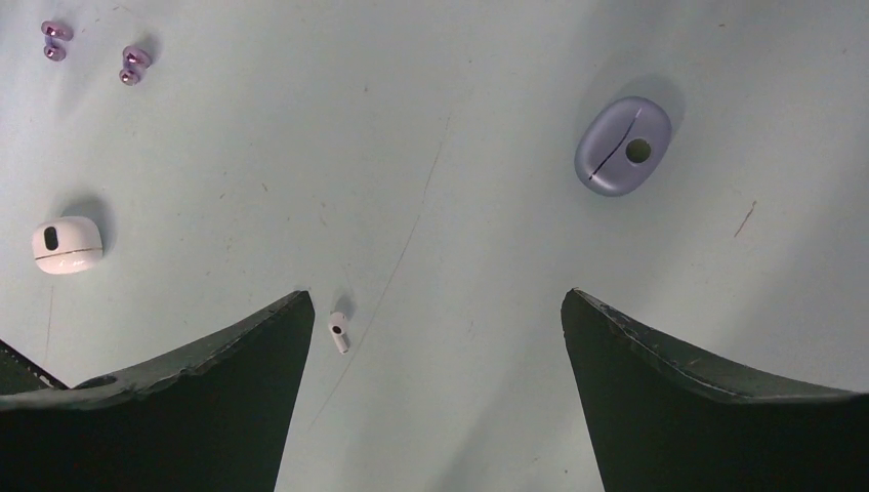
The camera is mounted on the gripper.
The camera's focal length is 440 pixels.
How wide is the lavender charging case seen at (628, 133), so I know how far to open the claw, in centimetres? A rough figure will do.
approx. 5 cm
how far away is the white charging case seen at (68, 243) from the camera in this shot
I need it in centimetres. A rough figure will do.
approx. 35 cm
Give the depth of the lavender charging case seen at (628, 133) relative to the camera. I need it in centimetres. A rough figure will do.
approx. 27 cm
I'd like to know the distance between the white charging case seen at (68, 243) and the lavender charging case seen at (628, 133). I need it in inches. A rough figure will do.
approx. 17 in
